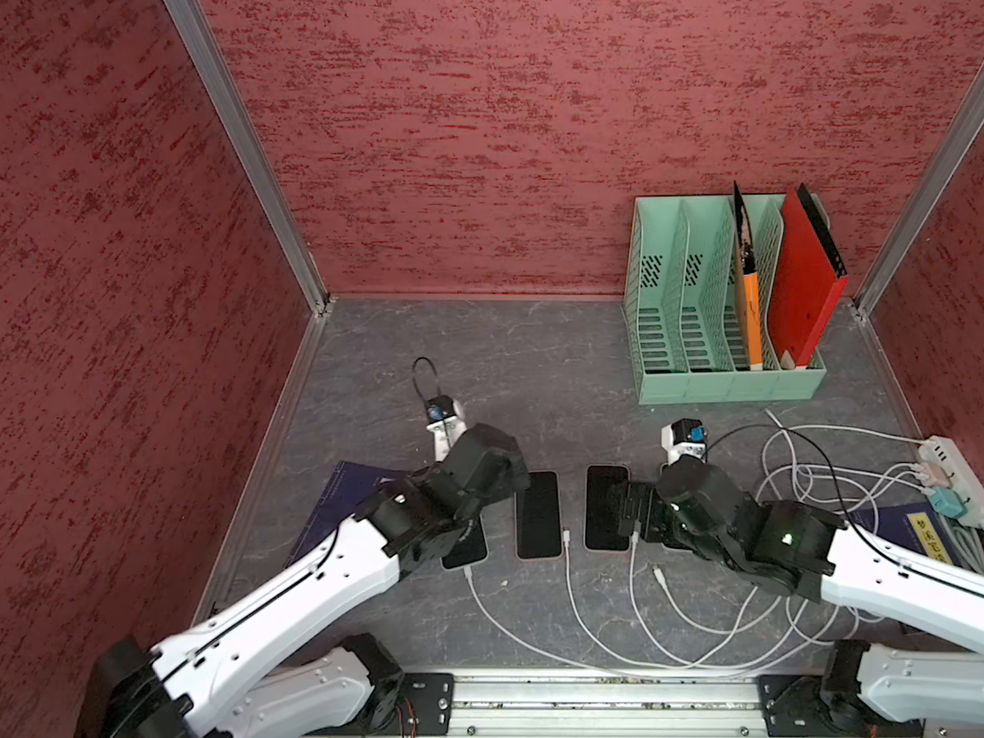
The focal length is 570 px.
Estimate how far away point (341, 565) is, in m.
0.49
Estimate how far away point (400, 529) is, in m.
0.53
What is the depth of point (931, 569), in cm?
48.2
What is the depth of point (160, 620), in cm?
79.9
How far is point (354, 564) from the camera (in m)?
0.50
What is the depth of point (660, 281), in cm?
117.1
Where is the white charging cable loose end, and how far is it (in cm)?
(690, 619), 82.0 cm
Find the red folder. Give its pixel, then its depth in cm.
(808, 277), 93.0 cm
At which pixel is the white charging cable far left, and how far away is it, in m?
(498, 626), 0.818 m
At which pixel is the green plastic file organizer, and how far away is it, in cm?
(688, 341), 115.5 cm
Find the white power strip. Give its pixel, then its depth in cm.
(980, 509), 90.0 cm
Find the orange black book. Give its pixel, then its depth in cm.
(750, 307), 89.3 cm
